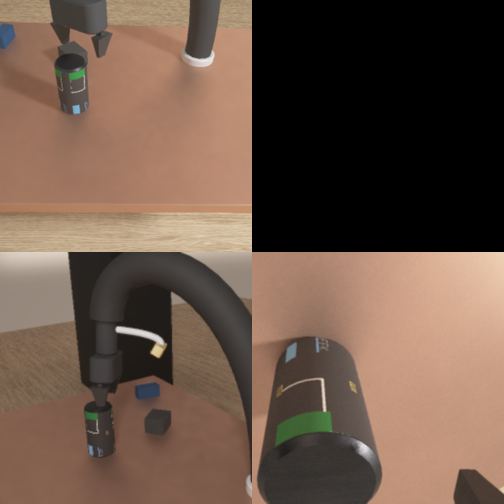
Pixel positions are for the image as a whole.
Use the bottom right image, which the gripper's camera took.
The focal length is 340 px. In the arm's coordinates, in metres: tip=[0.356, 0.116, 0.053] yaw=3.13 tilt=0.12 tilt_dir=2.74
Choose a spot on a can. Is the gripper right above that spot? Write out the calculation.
Can: pixel (318, 430)
Where the gripper would land: (343, 448)
Error right in the picture ≈ -0.011 m
Error up in the picture ≈ 0.007 m
Picture right, in the arm's axes = (cos(yaw), sin(yaw)) = (cos(3.13), sin(3.13)) = (-1.000, 0.012)
Picture up, in the arm's axes = (-sin(yaw), cos(yaw)) = (-0.012, -1.000)
Move = error right · picture right + error up · picture up = -0.011 · (-1.000, 0.012) + 0.007 · (-0.012, -1.000) = (0.011, -0.007) m
Target = tip + move = (0.356, 0.116) + (0.011, -0.007) = (0.367, 0.109) m
Length of the move = √(0.011² + (-0.007)²) = 0.013 m
Lined up (within 0.02 m)? 0.013 < 0.02, so yes
